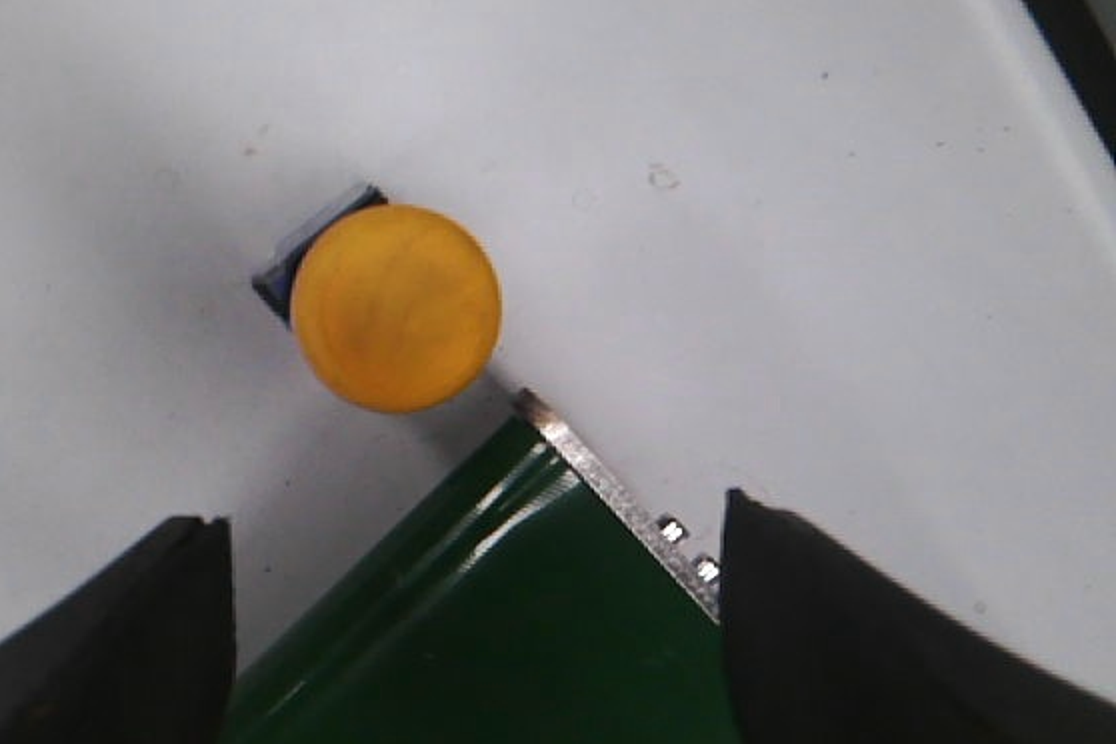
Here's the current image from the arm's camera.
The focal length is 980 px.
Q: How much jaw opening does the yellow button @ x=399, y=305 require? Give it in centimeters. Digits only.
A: 3.8
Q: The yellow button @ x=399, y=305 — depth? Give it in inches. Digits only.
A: 6.9
